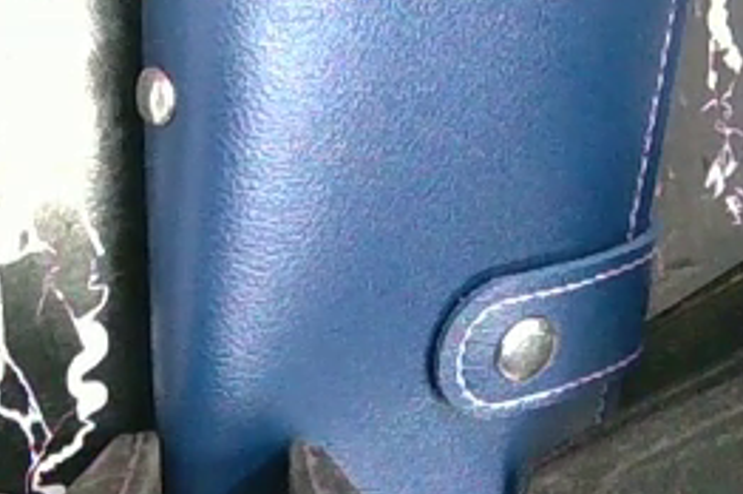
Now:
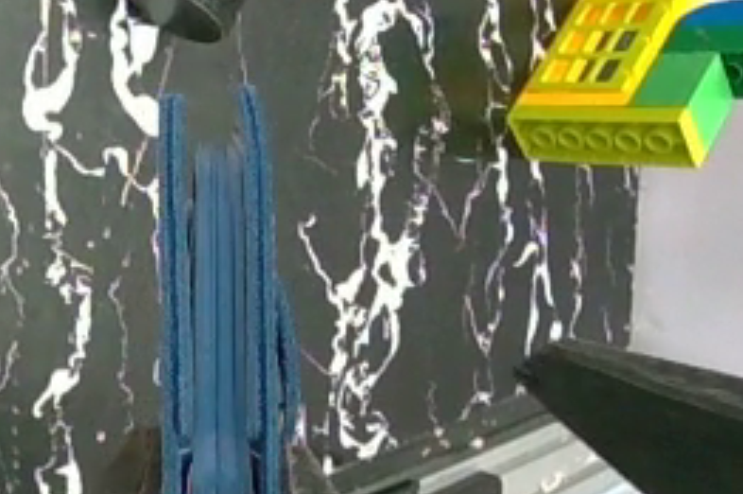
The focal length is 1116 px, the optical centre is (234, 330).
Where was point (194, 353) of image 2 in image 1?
moved
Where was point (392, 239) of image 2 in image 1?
out of view
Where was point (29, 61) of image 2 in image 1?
out of view
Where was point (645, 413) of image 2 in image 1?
moved
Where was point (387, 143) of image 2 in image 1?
out of view
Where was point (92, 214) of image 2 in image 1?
out of view
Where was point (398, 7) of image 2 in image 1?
out of view
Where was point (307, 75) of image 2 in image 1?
out of view
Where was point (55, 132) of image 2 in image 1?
out of view
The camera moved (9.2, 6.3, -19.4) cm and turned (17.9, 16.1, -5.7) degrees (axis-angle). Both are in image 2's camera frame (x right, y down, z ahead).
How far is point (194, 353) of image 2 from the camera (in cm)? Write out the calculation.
In image 1: it moved, so can't triangulate
Depth by eye ≈ 12.5 cm
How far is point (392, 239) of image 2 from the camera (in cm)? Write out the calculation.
In image 1: out of view, so can't triangulate
Depth by eye ≈ 53.5 cm
